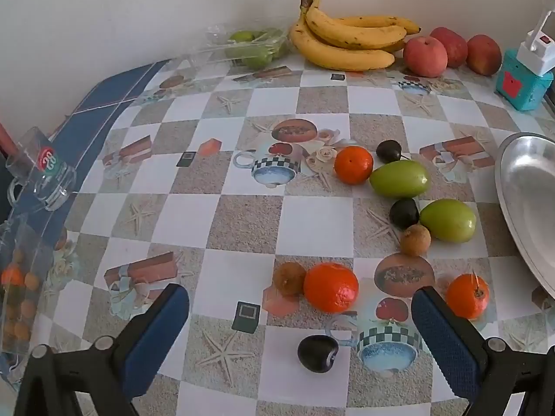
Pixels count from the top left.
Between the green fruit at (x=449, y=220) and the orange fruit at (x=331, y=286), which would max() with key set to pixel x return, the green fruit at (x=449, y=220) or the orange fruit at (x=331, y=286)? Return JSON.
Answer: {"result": "the green fruit"}
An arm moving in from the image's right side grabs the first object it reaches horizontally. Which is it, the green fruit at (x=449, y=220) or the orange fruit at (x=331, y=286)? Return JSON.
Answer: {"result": "the green fruit"}
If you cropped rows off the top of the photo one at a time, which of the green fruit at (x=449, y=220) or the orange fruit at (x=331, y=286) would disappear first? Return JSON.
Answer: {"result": "the green fruit"}
